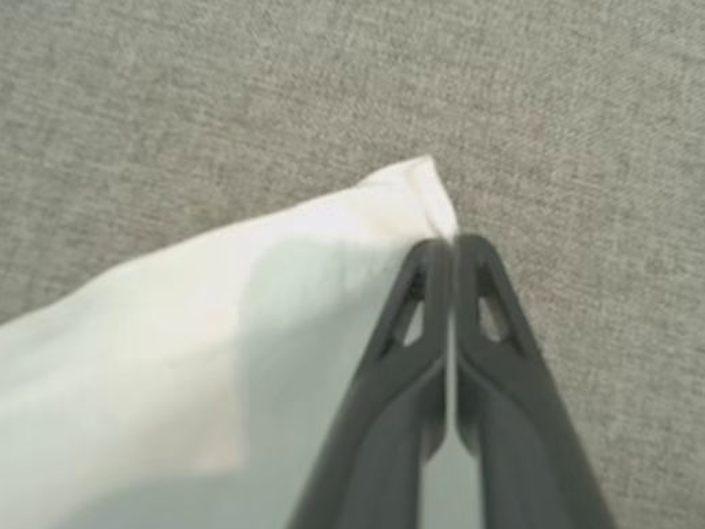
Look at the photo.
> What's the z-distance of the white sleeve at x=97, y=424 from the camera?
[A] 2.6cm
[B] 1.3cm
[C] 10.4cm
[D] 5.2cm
C
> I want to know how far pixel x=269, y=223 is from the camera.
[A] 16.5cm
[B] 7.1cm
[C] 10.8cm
C
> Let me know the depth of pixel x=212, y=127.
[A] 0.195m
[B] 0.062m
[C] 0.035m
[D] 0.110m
D
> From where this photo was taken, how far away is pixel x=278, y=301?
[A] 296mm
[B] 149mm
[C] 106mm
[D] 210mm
C
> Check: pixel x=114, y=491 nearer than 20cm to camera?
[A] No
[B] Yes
B
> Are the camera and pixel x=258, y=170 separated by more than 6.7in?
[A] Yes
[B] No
B
